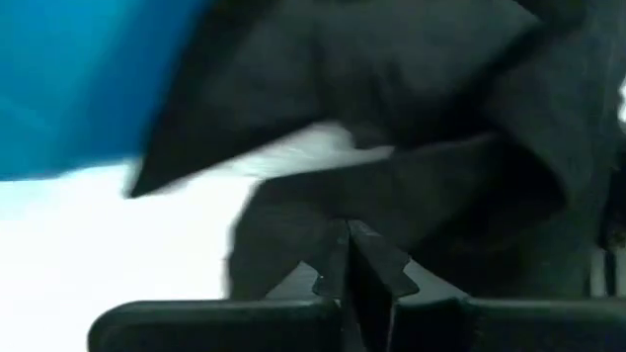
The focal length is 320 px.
what is distance of the black cloth at (441,147) to the camera
(Unit: centimeters) Digits only.
=> 13.8
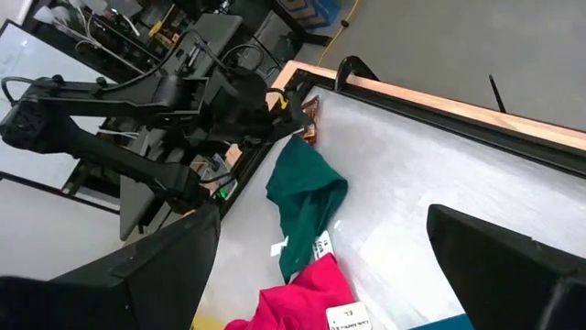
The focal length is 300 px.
what is distance of the surface at (400,57) to the camera
(Unit: centimeters) Digits only.
=> 183.6
